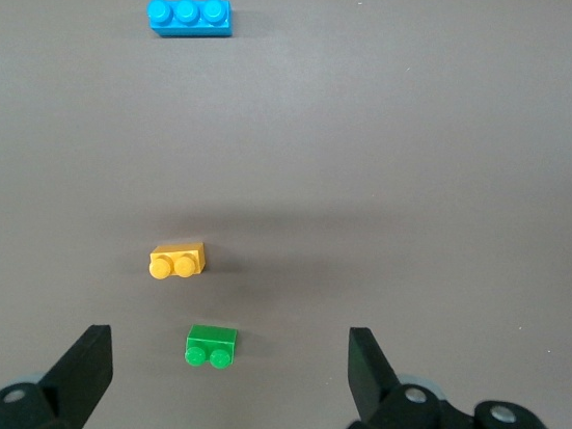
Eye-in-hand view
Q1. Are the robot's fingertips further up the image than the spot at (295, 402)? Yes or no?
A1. Yes.

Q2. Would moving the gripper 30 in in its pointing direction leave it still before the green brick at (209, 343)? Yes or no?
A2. No.

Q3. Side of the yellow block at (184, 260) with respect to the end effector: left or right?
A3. Left.

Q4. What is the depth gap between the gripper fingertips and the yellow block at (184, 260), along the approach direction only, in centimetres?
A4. 32.8 cm.

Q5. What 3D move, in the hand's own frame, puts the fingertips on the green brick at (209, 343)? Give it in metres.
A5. Left 0.053 m / down 0.176 m / forward 0.345 m.

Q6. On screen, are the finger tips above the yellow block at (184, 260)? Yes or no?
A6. No.

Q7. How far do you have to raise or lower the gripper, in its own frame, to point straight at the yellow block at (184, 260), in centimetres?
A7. Down 6.0 cm.

